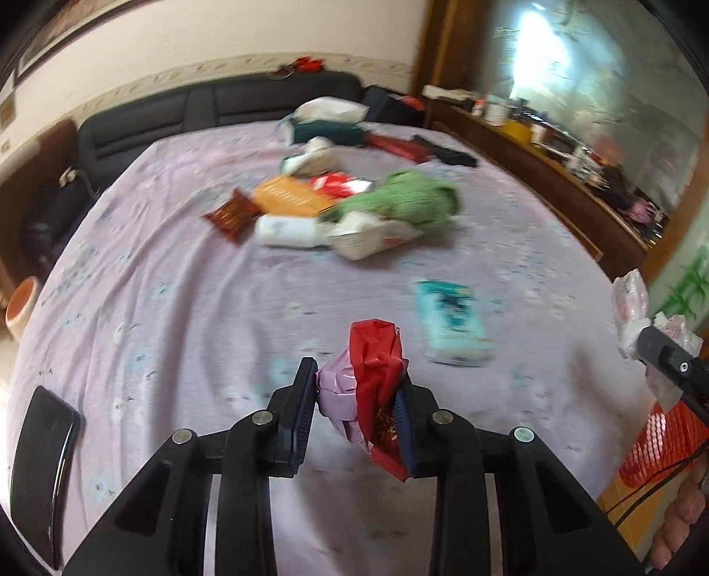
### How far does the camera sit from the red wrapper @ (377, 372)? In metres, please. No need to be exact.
Close to 0.09 metres.

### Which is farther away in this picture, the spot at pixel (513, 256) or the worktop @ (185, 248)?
The spot at pixel (513, 256), by depth.

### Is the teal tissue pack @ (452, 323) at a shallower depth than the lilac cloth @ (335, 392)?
no

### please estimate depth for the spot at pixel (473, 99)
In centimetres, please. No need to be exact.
It's about 83 centimetres away.

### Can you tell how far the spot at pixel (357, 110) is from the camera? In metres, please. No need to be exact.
Depth: 0.45 metres.

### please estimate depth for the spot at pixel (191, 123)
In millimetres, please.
I'd say 1063 millimetres.

